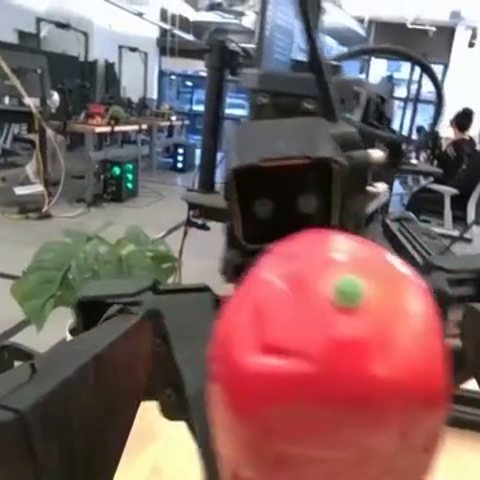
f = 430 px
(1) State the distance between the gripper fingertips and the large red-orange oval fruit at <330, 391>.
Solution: About 3.5 cm.
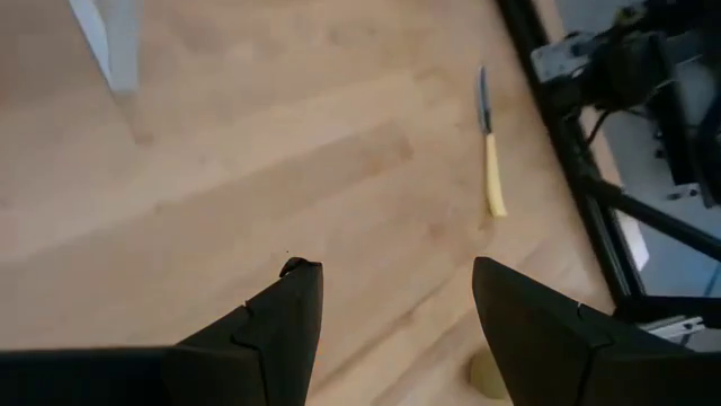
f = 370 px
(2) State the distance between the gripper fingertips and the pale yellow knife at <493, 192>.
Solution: About 38.7 cm.
